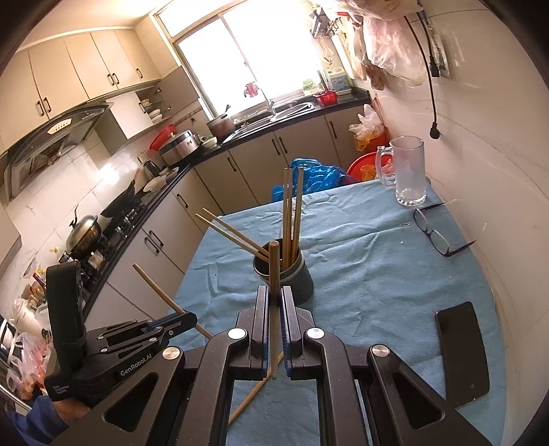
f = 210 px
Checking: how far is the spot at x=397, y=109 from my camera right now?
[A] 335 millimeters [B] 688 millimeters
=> [B] 688 millimeters
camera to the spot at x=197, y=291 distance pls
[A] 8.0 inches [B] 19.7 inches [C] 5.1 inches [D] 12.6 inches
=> [B] 19.7 inches
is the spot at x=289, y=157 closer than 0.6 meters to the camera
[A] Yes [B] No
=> [B] No
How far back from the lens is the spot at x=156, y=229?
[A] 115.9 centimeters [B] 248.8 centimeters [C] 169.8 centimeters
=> [A] 115.9 centimeters
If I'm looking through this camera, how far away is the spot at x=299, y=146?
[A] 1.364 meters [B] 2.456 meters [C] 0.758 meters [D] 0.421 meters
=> [A] 1.364 meters
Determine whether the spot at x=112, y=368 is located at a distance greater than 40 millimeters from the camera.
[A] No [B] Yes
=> [B] Yes
